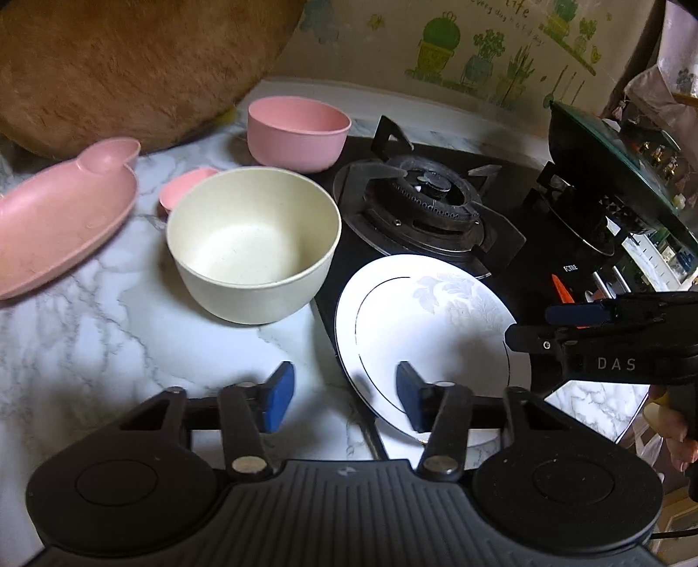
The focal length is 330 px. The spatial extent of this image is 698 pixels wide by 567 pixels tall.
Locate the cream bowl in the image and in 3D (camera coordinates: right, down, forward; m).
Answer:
(253, 244), at (-0.076, -0.038, 0.262)

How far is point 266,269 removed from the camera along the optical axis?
0.819ft

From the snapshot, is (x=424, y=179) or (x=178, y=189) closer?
(x=178, y=189)

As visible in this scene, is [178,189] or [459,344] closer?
[459,344]

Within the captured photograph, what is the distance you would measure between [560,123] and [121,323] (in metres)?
0.630

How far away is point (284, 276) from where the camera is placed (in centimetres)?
25.0

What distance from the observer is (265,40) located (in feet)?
0.873

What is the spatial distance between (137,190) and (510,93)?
720 millimetres

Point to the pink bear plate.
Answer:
(57, 223)

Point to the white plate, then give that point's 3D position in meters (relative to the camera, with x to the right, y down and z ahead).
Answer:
(423, 323), at (0.059, 0.025, 0.241)

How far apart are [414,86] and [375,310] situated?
47.1 cm

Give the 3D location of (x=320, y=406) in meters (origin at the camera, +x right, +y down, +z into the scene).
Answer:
(-0.015, 0.072, 0.192)

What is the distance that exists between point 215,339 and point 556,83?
871 mm

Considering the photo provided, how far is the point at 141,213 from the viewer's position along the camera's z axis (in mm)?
254

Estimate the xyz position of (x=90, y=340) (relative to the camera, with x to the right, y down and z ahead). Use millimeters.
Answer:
(-173, 34, 170)

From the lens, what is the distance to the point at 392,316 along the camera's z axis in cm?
23.5

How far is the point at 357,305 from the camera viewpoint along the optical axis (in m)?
0.220

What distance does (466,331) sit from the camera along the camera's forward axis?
24.4cm

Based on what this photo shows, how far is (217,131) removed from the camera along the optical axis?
375 mm

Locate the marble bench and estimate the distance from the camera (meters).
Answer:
(110,341), 0.176 meters

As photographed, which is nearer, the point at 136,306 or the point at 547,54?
the point at 136,306
